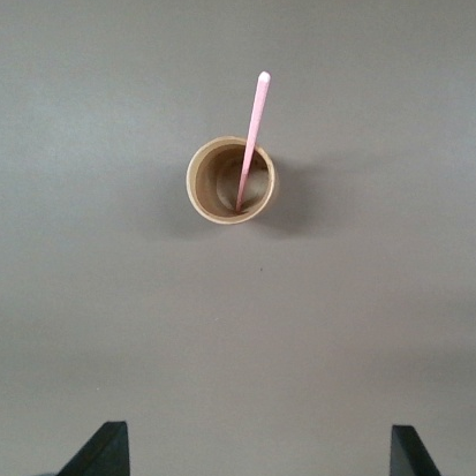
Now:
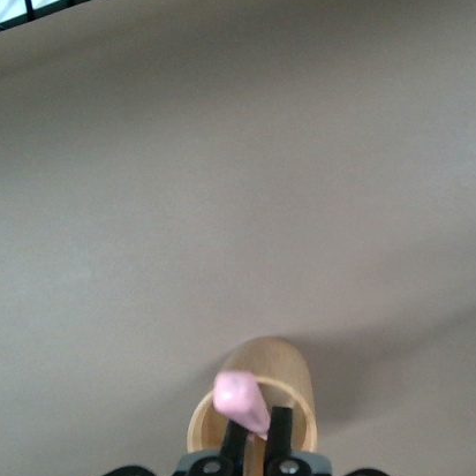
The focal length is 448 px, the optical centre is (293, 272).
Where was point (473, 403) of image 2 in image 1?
[386, 252]
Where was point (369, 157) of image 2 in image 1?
[375, 42]
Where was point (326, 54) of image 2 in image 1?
out of view
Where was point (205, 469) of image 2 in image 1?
on the gripper
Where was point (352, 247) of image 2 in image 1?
[340, 106]
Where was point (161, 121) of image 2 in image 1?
out of view
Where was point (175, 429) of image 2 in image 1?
[169, 199]
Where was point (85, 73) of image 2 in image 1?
out of view
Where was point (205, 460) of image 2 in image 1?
on the gripper
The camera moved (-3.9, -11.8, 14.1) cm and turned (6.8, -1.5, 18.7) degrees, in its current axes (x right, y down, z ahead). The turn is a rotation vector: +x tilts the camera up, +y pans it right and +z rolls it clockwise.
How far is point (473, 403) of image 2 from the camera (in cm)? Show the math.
Match in image 1: (386, 252)
Lens distortion: small
Corrected for the turn = (386, 252) rotated by (-6.8, 1.5, -18.7) degrees = (395, 274)
Parallax in y = 274 - 403 = -129 px
Pixels from centre = 274 - 272 = 2 px
Depth = (focal length * move down - pixels from centre * move ahead) / parallax = (448 * (-11.8) - 2 * 14.1) / (-129) = (-5286.4 - 28.2) / (-129) = -5314.6 / (-129) = 41.2 cm
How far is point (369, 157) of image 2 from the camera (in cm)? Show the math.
Match in image 1: (375, 42)
Lens distortion: small
Corrected for the turn = (375, 42) rotated by (-6.8, 1.5, -18.7) degrees = (316, 89)
Parallax in y = 89 - 157 = -68 px
Pixels from centre = 89 - 272 = -183 px
Depth = (focal length * move down - pixels from centre * move ahead) / parallax = (448 * (-11.8) - (-183) * 14.1) / (-68) = (-5286.4 - (-2580.3)) / (-68) = -2706.1 / (-68) = 39.8 cm
